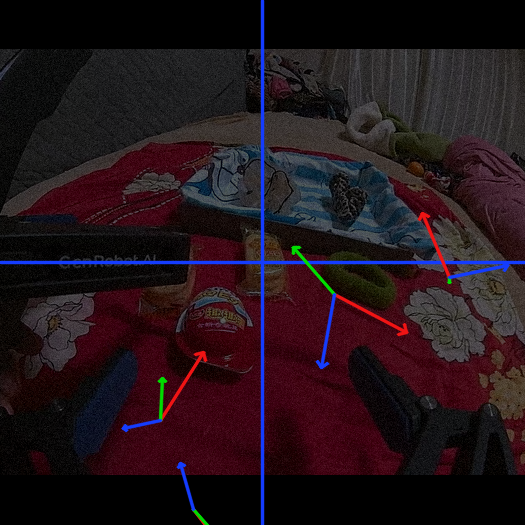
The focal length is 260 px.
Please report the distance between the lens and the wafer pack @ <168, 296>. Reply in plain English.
Its depth is about 0.198 m.
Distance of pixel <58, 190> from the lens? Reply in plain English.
The camera is 0.335 m from pixel <58, 190>.
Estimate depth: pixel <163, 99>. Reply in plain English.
Approximately 0.842 m.
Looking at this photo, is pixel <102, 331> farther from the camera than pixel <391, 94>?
no
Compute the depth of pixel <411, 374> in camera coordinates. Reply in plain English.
Maybe 0.175 m.
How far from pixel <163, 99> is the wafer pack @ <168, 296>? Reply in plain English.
Around 1.004 m, point to point.
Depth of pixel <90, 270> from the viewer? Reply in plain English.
The depth is 0.069 m.
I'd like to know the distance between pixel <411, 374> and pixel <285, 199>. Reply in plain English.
approx 0.266 m
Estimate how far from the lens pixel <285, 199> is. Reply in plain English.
It's about 0.348 m away.
